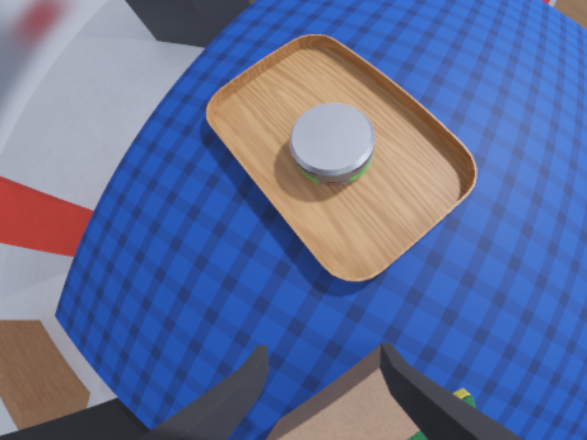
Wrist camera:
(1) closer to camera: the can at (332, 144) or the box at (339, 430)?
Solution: the box
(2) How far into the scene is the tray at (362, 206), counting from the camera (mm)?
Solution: 283 mm
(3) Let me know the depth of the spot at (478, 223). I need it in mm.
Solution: 256 mm
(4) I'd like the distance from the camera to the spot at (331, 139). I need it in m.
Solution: 0.269 m
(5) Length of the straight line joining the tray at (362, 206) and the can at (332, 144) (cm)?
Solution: 6.8 cm
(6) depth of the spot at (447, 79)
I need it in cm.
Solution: 30.3 cm
